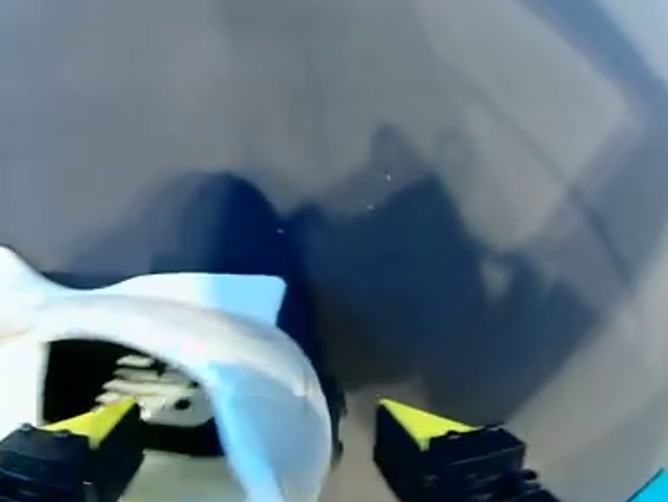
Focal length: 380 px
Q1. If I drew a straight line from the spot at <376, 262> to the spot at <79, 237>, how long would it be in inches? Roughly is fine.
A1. 6

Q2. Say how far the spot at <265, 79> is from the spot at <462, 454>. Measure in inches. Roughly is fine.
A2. 7

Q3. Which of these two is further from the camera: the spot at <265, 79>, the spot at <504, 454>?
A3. spot at <265, 79>

